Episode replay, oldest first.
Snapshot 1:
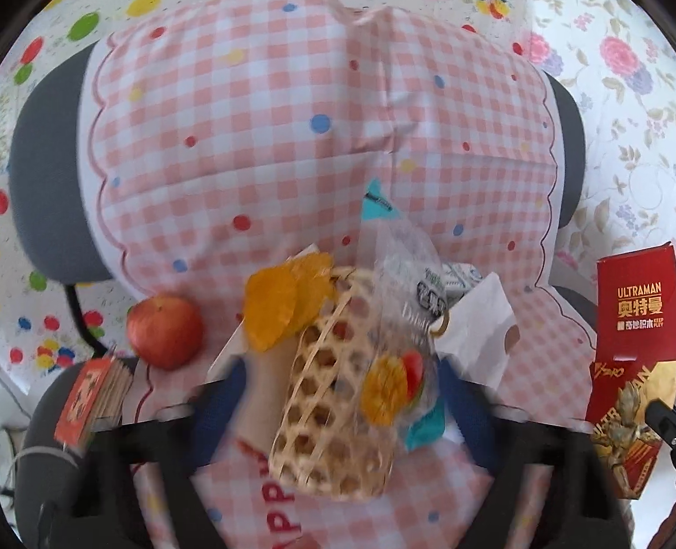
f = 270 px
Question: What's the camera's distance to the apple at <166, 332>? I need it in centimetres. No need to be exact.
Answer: 21 centimetres

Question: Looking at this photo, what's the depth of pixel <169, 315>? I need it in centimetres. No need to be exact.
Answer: 22 centimetres

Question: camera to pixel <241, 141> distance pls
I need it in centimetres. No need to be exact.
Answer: 18 centimetres

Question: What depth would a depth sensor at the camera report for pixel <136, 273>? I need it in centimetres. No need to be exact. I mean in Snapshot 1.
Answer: 22 centimetres

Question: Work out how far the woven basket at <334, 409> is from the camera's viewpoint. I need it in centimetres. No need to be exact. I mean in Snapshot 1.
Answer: 12 centimetres

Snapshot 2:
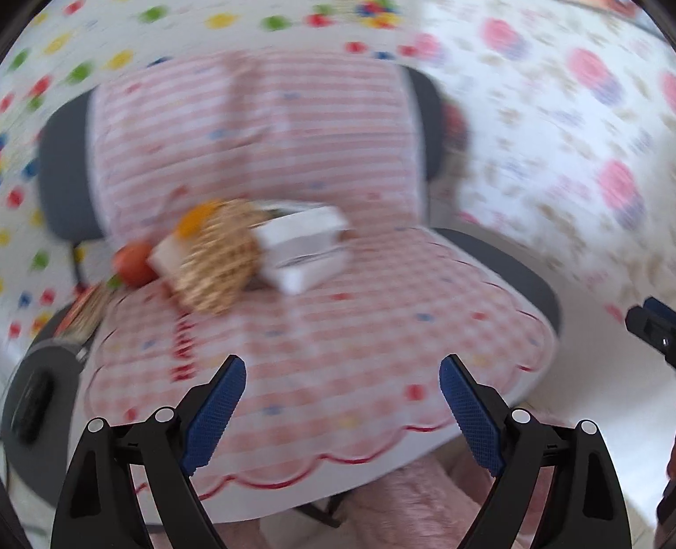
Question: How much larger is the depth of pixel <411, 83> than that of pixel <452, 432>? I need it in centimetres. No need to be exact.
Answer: 23 centimetres

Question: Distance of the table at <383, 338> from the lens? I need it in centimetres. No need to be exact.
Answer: 27 centimetres

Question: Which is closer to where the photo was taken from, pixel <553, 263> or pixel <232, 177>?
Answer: pixel <232, 177>

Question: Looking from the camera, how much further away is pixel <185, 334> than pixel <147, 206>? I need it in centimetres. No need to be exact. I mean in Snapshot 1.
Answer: 4 centimetres

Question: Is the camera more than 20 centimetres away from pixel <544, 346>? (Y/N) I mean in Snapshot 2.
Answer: Y

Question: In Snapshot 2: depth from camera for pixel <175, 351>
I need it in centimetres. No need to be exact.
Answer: 24 centimetres

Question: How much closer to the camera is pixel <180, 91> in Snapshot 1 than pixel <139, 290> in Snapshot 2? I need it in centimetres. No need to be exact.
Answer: 18 centimetres

